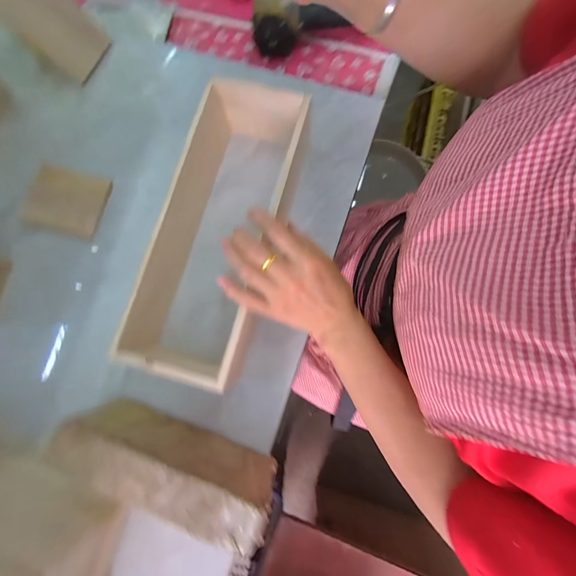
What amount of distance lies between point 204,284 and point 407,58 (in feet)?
1.146

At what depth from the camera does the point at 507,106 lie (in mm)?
213

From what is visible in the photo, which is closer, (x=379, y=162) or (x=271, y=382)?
(x=271, y=382)

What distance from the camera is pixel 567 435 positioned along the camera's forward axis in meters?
0.131

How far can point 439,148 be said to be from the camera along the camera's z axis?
0.818m

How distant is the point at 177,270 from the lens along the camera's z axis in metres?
0.386

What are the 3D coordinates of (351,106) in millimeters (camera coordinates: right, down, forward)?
(92, -265, 424)

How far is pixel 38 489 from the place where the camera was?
299 millimetres

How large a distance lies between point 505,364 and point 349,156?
341 mm

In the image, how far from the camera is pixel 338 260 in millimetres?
438

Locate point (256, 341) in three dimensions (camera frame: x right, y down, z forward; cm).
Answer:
(-4.1, 7.0, 37.8)

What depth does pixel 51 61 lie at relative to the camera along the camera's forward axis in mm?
421

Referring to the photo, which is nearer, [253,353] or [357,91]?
[253,353]

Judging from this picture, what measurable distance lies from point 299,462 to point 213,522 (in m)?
0.817

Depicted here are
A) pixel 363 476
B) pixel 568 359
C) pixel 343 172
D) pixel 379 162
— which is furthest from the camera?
pixel 363 476

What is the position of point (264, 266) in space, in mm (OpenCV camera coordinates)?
(-21, -20, 269)

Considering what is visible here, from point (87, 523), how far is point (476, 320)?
382 millimetres

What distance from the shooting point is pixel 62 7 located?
1.351 feet

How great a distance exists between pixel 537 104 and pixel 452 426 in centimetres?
21.8

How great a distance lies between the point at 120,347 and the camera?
0.298 metres

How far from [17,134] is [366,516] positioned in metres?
1.149

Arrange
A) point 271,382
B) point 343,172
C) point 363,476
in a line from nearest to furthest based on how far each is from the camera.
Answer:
point 271,382 < point 343,172 < point 363,476
